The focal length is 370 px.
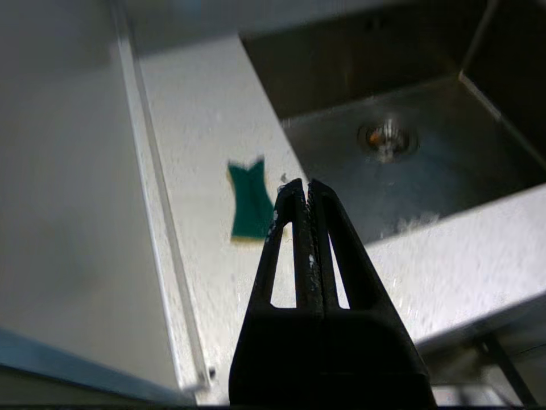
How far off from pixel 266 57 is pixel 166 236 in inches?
15.95

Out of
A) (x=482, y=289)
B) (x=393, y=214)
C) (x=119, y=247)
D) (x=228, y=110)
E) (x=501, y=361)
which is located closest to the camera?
(x=119, y=247)

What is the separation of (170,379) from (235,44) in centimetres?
47.6

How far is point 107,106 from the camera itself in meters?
0.357

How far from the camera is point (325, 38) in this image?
63.8 centimetres

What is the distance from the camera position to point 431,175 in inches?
26.89

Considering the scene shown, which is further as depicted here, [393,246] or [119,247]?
[393,246]

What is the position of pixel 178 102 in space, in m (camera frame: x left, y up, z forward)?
(0.129, 0.139, 0.502)

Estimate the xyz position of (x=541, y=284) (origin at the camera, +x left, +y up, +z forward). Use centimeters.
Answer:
(-25.5, -7.5, 34.5)

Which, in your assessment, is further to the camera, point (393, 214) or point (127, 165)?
point (393, 214)

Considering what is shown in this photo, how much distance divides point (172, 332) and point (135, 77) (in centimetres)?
33.7

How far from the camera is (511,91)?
0.704 meters

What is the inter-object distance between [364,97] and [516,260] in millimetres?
500

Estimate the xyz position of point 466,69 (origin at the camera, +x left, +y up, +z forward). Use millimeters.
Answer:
(-412, 289, 784)

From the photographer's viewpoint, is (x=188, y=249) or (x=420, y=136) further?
(x=420, y=136)

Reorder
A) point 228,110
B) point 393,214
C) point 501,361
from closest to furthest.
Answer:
point 228,110 → point 393,214 → point 501,361

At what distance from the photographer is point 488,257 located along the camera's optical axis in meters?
0.365

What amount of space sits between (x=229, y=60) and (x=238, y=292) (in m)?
0.355

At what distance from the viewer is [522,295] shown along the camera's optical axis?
339 millimetres

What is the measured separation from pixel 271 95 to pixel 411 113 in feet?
0.976

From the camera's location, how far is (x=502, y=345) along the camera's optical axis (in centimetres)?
100.1

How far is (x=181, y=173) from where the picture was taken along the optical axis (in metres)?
0.435

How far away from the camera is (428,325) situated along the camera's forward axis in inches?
12.86
